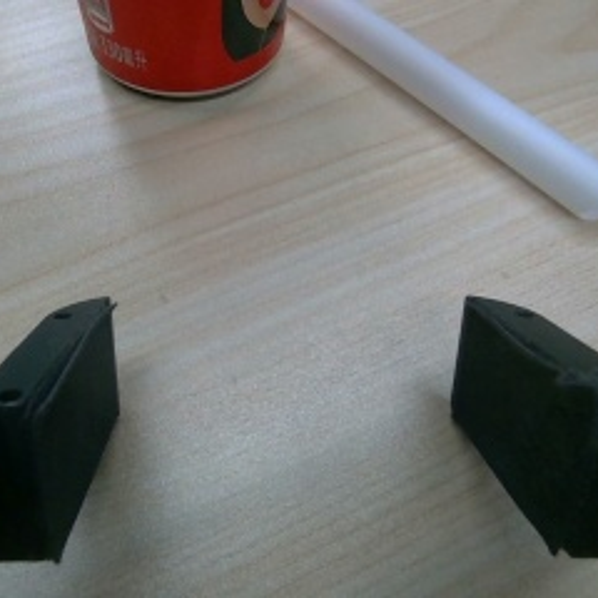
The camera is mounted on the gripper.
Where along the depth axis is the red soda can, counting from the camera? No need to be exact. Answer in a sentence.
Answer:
Seen from the camera, the red soda can lies at a depth of 13 cm.
